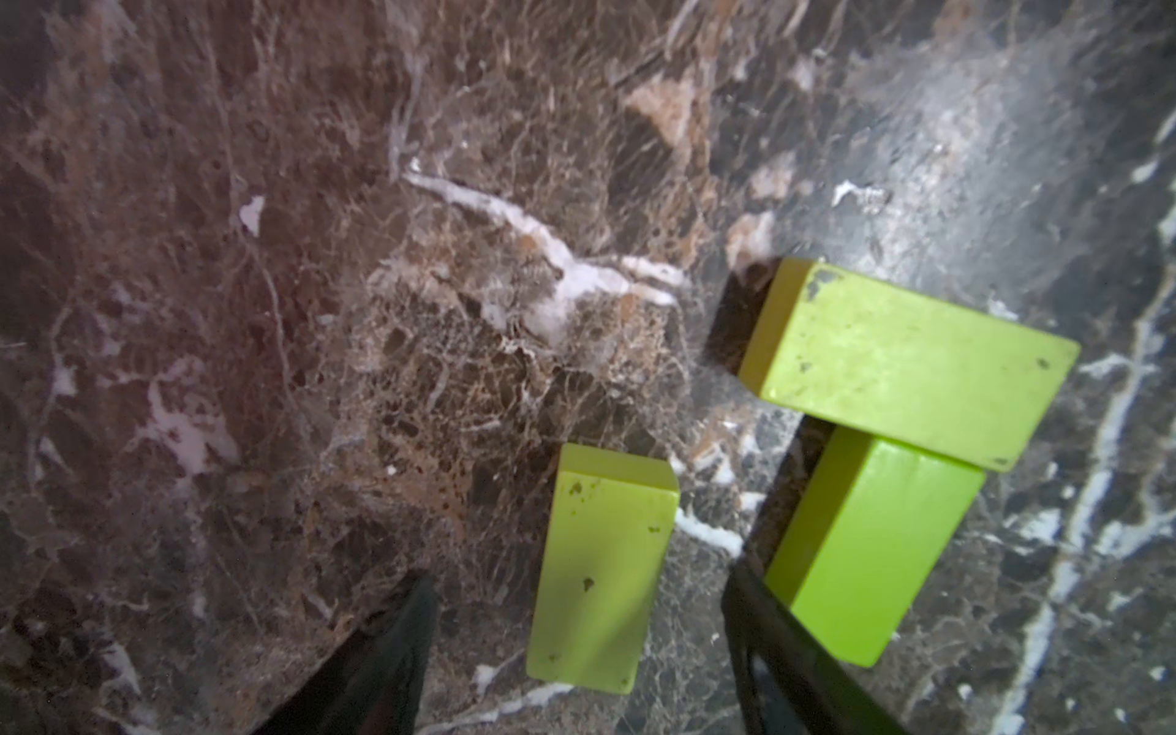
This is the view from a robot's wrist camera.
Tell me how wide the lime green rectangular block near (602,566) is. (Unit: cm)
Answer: 3.0
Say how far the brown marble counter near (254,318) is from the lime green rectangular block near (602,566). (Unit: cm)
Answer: 10.9
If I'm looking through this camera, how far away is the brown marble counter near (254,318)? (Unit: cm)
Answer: 10.8
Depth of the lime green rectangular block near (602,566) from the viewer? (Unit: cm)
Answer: 10.4
